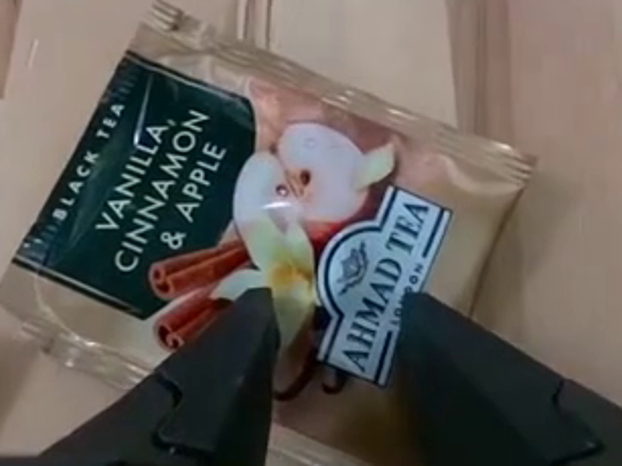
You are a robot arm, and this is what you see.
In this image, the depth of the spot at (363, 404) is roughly 108 millimeters.
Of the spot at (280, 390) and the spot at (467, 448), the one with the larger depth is the spot at (280, 390).
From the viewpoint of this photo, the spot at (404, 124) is 117 millimeters away.
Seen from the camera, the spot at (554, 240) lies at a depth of 132 millimeters.
